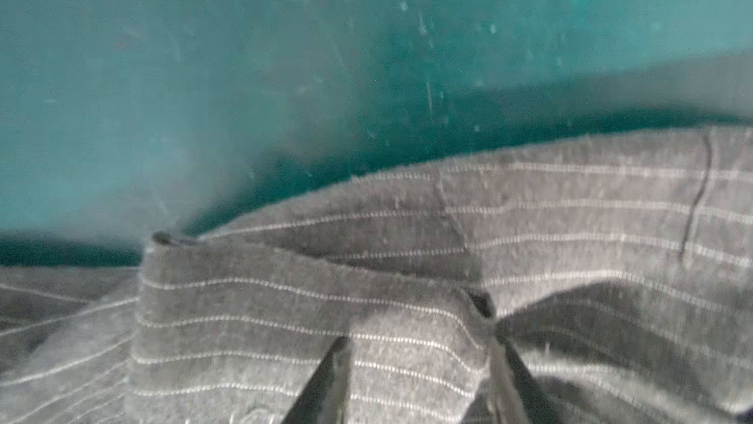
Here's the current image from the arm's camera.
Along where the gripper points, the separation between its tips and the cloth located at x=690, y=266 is 0.019 metres.
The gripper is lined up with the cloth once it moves 0.084 metres to the right and 0.016 metres up.
